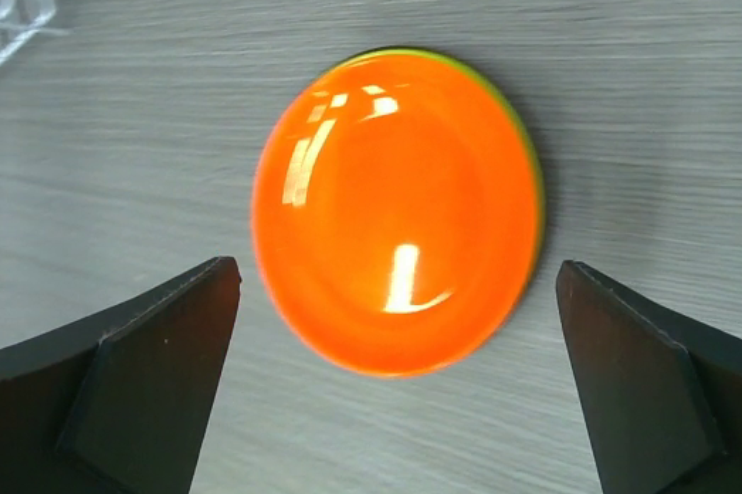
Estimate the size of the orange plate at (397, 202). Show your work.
Real span ≈ 15.2 cm
Edges: (397, 48), (397, 375)
Span in the image = 375 - 48 = 327 px
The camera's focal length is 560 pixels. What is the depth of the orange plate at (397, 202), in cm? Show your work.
Depth = focal length * real span / span in the image = 560 * 15.2 / 327 = 26.0 cm
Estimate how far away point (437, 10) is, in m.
0.279
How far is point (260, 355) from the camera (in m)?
0.340
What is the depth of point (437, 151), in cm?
26.4
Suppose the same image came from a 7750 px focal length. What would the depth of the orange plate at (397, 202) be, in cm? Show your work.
Depth = focal length * real span / span in the image = 7750 * 15.2 / 327 = 360.2 cm
